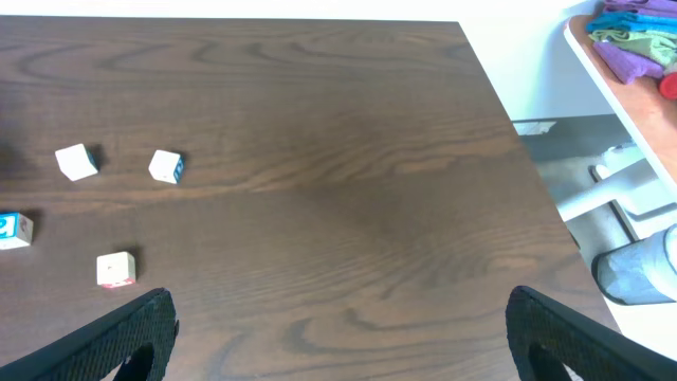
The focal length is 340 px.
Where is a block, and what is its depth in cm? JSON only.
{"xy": [74, 158], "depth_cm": 41.9}
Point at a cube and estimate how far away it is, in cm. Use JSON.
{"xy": [22, 228], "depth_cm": 38.3}
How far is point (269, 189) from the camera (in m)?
0.487
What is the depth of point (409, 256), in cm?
48.7
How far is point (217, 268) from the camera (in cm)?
42.7
